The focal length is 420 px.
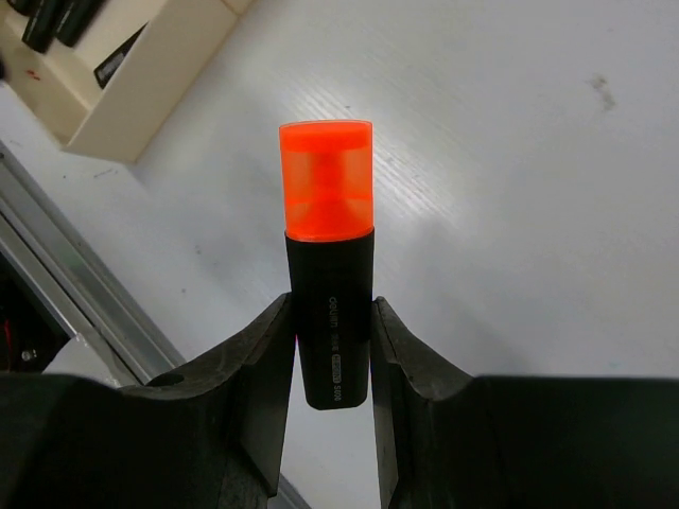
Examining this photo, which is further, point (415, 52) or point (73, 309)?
point (73, 309)

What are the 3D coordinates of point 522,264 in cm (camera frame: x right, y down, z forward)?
(12.5, 0.9, 29.9)

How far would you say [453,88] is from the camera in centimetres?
30.9

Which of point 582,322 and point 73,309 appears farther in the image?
point 73,309

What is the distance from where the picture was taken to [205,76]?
1.192 ft

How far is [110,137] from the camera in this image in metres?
0.340

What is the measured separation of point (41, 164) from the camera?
0.416 meters

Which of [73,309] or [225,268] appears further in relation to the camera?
[73,309]

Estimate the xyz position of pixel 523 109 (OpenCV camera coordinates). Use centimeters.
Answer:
(12.5, -10.2, 29.6)

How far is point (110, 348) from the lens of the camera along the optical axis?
0.404 m

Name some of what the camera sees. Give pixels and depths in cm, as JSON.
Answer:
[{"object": "marker", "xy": [328, 265], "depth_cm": 12.5}]

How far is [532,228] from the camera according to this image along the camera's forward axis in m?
0.297

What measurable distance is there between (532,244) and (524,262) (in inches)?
0.55

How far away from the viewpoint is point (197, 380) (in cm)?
7.5

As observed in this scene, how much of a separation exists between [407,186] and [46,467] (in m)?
0.304

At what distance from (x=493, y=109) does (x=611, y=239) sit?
0.122 meters

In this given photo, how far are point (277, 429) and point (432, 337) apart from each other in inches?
9.04

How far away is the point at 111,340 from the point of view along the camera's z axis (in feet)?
1.313
